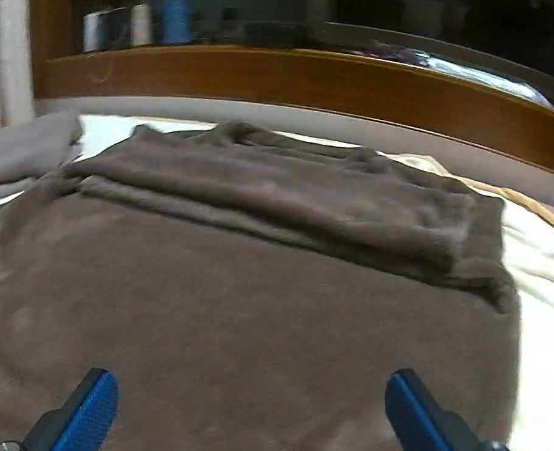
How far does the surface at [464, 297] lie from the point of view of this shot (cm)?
26.2
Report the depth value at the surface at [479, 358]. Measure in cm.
20.3
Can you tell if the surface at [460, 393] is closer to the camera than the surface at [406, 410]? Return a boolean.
false
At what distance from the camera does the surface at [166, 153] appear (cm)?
43.6
